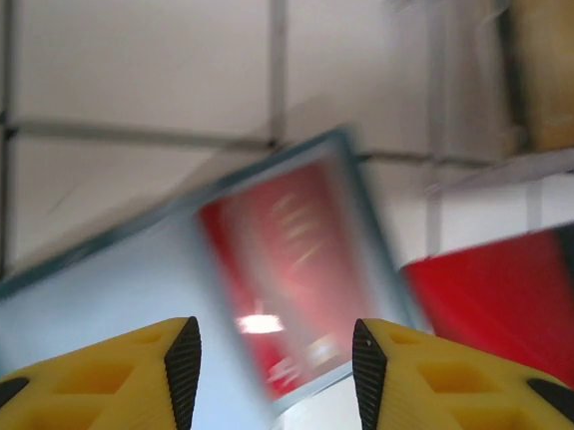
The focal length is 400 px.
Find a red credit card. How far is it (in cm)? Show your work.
Position in the image: (280, 235)
Opposite edges: (229, 301), (358, 259)
Apparent span = √((358 − 229)² + (301 − 259)²) = 136 px
Actual span ≈ 5.6 cm
Distance = focal length × actual span ÷ apparent span = 400 × 5.6 ÷ 136 = 16.5 cm
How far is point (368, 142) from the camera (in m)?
0.20
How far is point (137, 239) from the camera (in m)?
0.14
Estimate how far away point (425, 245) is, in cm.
21.4
